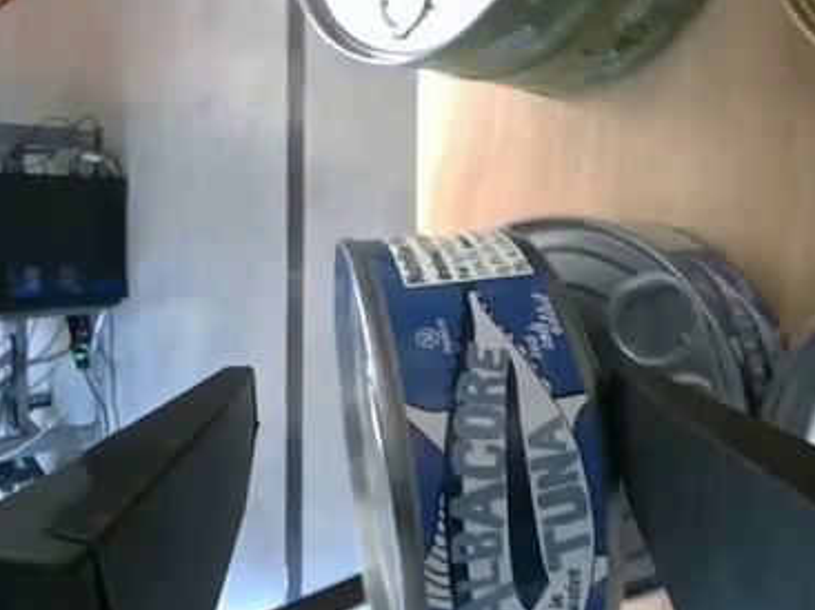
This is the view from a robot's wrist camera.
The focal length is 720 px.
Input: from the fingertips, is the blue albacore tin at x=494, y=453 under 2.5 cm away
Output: yes
